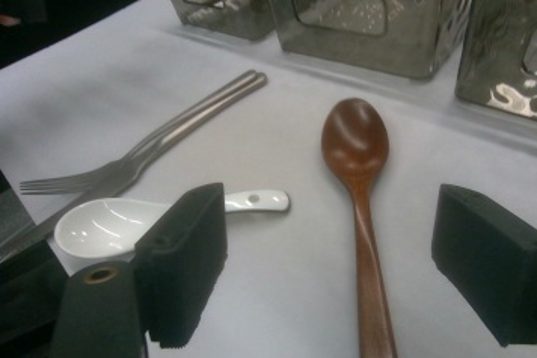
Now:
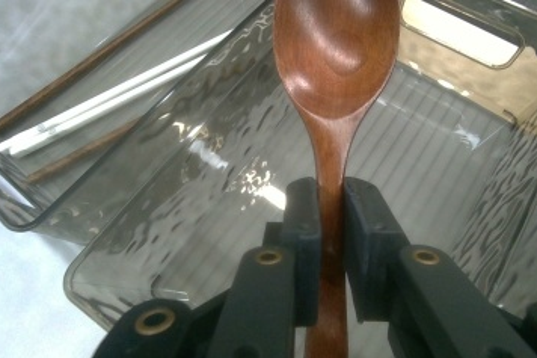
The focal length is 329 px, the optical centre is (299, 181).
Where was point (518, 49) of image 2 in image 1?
out of view
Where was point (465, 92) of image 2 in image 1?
out of view
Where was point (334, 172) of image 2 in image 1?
moved
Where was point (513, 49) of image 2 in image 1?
out of view
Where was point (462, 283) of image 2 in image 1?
on the gripper
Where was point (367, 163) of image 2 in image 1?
out of view
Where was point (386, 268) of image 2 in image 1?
on the gripper
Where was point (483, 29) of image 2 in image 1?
out of view
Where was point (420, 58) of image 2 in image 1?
out of view
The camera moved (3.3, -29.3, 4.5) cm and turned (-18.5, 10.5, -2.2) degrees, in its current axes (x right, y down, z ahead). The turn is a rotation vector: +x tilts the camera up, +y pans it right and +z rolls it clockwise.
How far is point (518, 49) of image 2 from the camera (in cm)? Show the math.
Match in image 1: out of view, so can't triangulate
Depth by eye ~ 21.2 cm
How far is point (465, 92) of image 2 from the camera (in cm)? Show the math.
Match in image 1: out of view, so can't triangulate
Depth by eye ~ 25.7 cm
